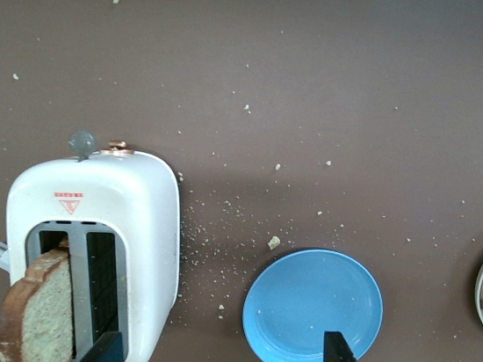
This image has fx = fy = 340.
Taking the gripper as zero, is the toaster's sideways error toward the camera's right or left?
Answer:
left
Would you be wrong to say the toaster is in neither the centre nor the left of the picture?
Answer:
yes
